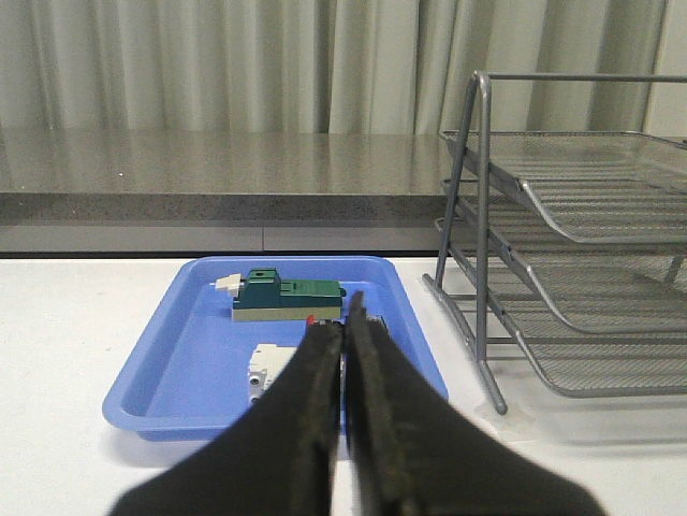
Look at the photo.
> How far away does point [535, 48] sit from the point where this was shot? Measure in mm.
I'd say 1250 millimetres.
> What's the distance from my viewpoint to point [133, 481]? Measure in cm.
Point [133, 481] sits about 36.2 centimetres away.
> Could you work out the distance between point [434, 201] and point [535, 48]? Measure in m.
My estimate is 0.721 metres.
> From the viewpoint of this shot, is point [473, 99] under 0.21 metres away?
no
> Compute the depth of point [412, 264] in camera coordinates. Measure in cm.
About 73.9 centimetres from the camera.
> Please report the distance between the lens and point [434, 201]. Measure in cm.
Depth: 73.8 centimetres.
